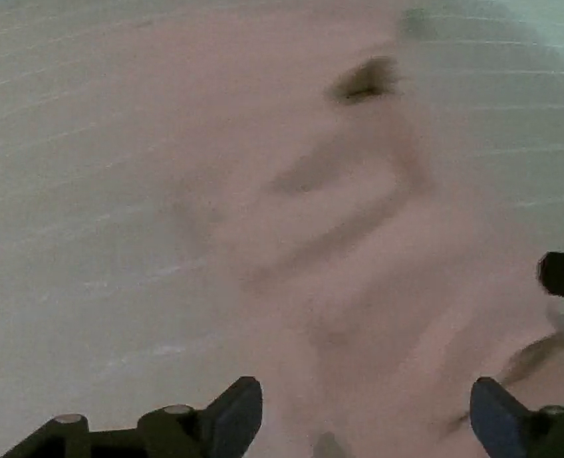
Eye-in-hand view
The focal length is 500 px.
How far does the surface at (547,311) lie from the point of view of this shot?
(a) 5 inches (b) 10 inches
(b)
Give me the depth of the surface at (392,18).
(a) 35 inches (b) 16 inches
(b)
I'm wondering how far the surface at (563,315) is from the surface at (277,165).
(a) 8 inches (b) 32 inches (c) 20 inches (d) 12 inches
(a)
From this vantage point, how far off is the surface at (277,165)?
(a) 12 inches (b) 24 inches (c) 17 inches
(a)
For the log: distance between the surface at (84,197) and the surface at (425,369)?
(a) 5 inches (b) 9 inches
(b)
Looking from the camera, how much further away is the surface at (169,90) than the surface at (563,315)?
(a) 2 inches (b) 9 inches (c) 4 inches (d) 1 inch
(c)
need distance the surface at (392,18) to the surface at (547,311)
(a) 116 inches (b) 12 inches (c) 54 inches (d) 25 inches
(b)
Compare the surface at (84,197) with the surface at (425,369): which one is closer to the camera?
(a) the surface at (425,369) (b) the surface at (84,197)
(a)
